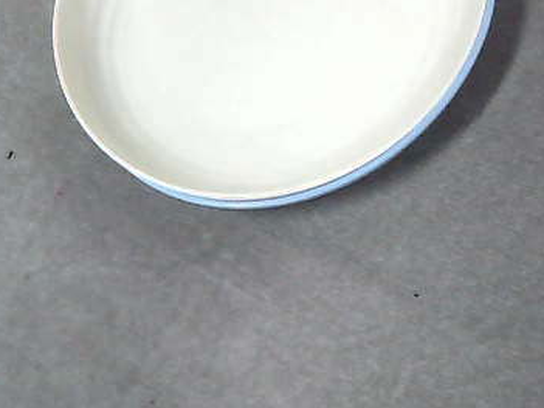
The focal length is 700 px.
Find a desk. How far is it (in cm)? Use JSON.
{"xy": [451, 405], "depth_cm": 28.0}
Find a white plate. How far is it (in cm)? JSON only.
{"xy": [265, 55], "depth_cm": 34.5}
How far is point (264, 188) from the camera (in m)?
0.319
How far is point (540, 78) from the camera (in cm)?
30.2
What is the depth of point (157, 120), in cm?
35.3
